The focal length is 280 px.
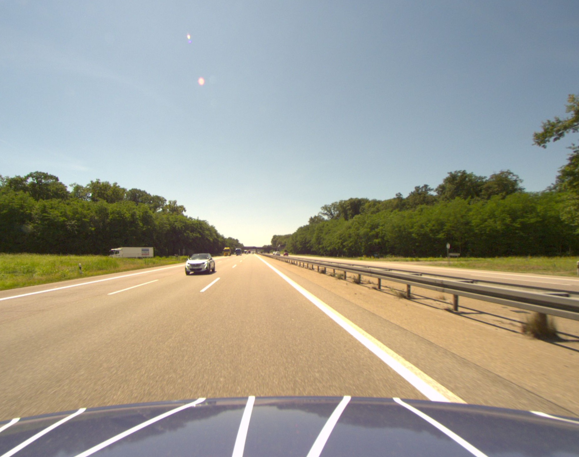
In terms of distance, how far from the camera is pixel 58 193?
7233cm

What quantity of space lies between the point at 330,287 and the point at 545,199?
73883 mm

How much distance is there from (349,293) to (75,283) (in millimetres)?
15916

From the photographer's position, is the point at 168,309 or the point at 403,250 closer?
the point at 168,309

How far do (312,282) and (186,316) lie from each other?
8333mm

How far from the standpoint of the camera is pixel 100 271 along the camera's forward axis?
23115mm

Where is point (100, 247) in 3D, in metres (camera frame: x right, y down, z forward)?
(-48.18, 4.79, 65.44)

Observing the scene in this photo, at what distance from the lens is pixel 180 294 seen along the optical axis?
35.0ft

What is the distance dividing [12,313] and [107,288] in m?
6.03

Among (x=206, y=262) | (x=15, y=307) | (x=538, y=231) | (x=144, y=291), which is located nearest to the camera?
(x=15, y=307)

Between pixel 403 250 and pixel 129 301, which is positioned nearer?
pixel 129 301

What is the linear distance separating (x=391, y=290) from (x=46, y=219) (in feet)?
256

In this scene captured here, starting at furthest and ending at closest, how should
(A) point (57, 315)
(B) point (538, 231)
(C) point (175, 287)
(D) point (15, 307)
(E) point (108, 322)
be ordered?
(B) point (538, 231)
(C) point (175, 287)
(D) point (15, 307)
(A) point (57, 315)
(E) point (108, 322)

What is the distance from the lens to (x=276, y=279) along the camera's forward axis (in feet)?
52.3

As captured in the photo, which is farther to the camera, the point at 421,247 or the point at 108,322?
the point at 421,247

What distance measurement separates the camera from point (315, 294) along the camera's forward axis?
10.4 metres

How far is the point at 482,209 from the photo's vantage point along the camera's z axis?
7102 centimetres

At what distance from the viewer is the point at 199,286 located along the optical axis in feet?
43.7

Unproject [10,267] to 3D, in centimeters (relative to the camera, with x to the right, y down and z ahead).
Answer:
(-2172, 298, 1894)

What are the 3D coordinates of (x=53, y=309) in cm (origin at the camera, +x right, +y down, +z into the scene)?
(-767, 259, 797)

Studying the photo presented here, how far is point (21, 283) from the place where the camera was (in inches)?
564

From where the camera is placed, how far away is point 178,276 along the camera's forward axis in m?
18.8

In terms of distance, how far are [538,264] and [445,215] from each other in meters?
48.3
